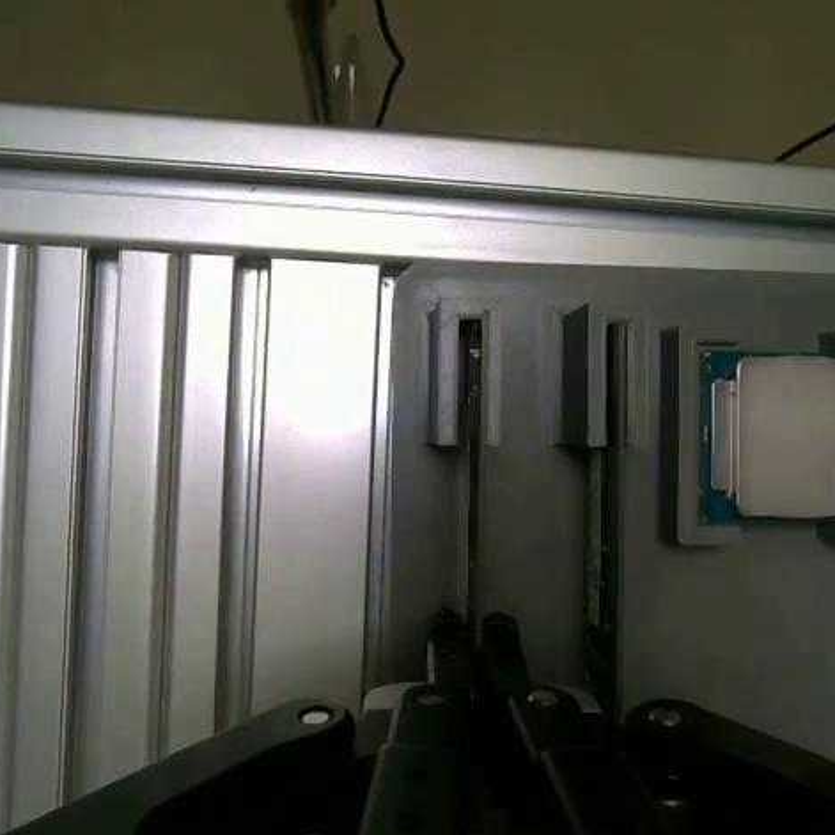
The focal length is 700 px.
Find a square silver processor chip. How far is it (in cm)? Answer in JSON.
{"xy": [805, 435], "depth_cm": 17.7}
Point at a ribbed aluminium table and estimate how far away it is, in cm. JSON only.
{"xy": [110, 534], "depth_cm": 18.6}
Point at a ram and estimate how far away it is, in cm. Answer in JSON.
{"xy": [470, 460], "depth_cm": 18.0}
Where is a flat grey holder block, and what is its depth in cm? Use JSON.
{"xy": [768, 658], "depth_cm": 18.9}
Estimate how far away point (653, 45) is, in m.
1.09
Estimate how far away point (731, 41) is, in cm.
109.7
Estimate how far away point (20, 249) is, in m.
0.18
